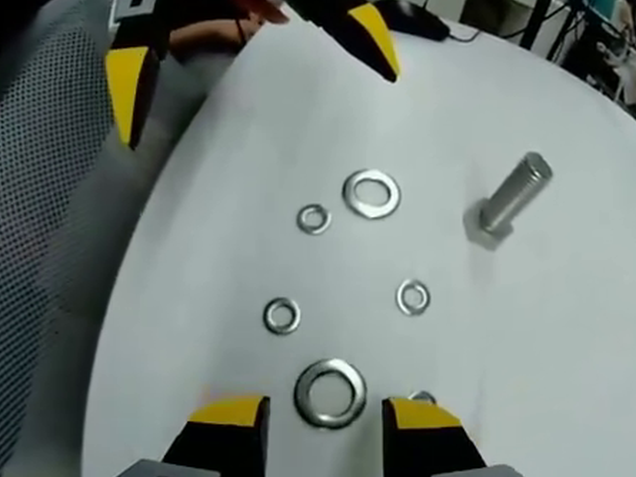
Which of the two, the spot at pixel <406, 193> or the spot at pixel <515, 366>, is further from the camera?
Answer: the spot at pixel <406, 193>
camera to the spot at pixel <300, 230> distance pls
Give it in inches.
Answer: 6.8 inches
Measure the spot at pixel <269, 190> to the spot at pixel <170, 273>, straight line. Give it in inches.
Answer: 3.1 inches
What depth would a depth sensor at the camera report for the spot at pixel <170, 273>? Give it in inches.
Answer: 6.3 inches
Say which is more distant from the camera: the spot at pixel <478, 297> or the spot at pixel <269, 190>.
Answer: the spot at pixel <269, 190>
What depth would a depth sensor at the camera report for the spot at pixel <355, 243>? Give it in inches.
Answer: 6.6 inches
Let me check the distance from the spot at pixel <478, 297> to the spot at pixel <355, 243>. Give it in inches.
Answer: 3.1 inches
